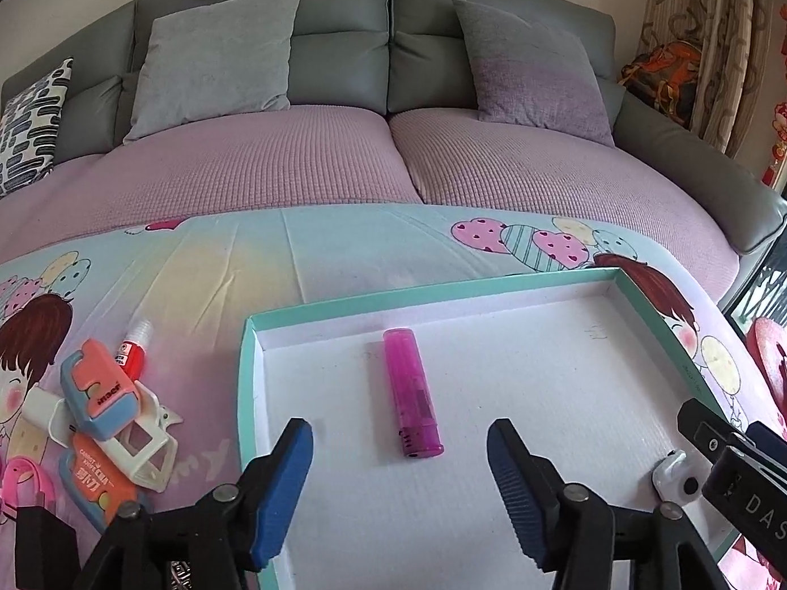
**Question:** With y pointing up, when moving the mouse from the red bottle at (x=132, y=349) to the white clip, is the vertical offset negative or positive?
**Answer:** negative

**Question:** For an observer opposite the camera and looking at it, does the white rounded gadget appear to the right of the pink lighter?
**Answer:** no

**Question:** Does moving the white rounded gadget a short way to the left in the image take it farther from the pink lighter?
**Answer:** no

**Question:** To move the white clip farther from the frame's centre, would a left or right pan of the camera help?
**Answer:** right

